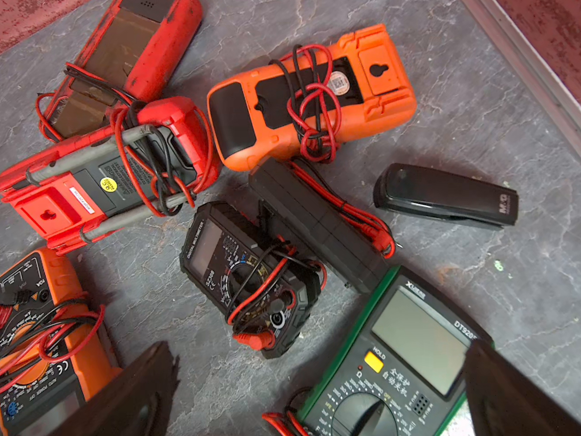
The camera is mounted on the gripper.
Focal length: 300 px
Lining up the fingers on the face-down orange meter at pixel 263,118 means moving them 43 mm to the left and 27 mm up.
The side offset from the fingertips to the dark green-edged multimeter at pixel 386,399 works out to 49 mm to the right.
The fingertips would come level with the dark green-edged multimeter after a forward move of 63 mm.
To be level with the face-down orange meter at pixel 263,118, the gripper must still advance 176 mm.
